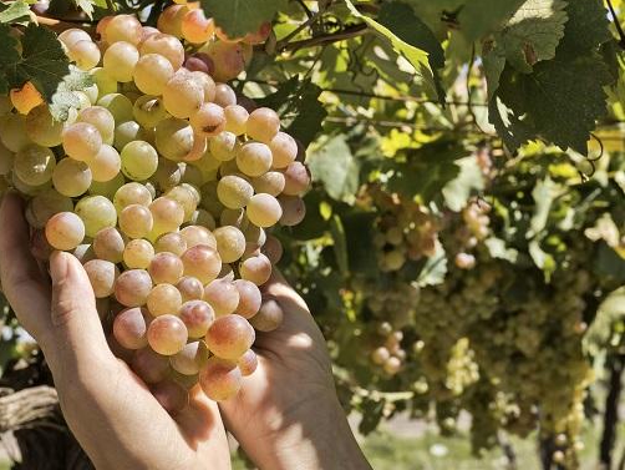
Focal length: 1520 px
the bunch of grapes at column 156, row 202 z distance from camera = 74.9 centimeters
